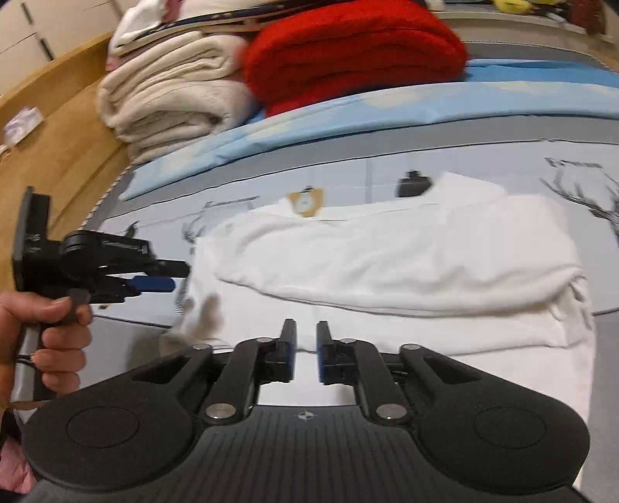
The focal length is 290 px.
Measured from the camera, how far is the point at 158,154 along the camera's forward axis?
84.8cm

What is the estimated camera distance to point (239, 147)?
62.0 centimetres

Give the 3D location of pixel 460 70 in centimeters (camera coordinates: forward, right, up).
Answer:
(52.0, 37.3, 46.0)

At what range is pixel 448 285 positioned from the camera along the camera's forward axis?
26.5 cm

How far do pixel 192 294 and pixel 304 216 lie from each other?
196mm

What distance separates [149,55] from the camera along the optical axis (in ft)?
2.04

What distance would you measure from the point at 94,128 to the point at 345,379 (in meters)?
1.19

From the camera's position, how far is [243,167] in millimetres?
589

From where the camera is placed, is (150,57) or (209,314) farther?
(150,57)

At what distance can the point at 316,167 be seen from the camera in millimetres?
489

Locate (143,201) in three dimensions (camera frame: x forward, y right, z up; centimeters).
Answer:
(69.9, -44.9, 16.1)

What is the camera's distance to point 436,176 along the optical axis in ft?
1.22

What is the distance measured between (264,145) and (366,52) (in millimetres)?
328

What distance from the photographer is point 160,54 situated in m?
0.63

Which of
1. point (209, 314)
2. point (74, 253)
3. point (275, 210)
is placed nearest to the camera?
point (74, 253)

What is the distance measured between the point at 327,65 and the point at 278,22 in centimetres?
19.6

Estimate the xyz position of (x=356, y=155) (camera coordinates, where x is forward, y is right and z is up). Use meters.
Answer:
(0.473, 0.086, 0.180)

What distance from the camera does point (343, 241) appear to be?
0.36 meters

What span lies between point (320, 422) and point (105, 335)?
51.0 cm

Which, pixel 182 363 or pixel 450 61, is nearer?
pixel 182 363

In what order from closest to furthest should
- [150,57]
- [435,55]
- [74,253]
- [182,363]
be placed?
[182,363] < [74,253] < [435,55] < [150,57]

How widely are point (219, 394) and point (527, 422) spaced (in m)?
0.07

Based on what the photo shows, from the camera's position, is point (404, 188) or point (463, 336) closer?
point (463, 336)
